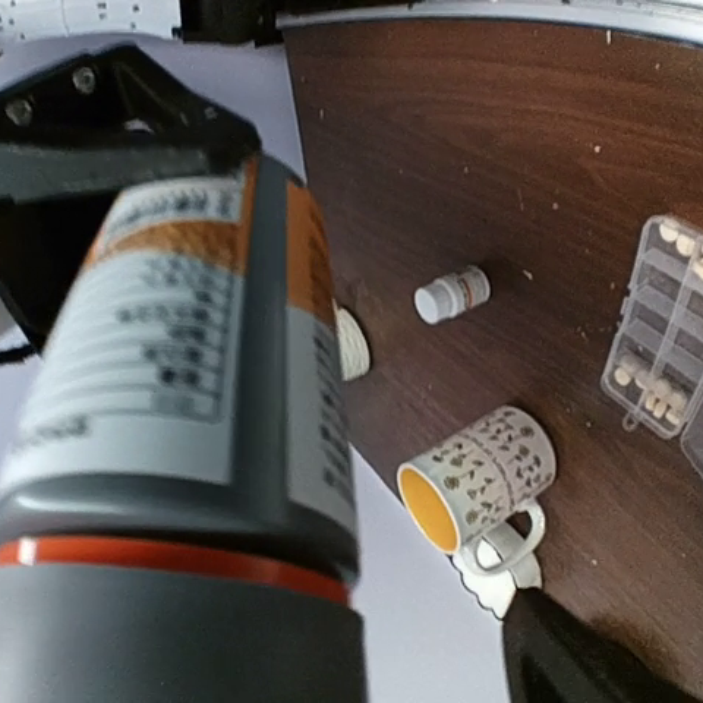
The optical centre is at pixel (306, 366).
Question: Where would the small white vial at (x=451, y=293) be in the camera's coordinate system (x right, y down, z forward)? Give x, y, z in m.
Answer: (0.114, -0.057, 0.376)

Question: Please determine the vector pointing from the gripper's fingertips to the cream mug, with components in m along the camera axes (x right, y down, z forward).
Answer: (0.138, 0.032, 0.269)

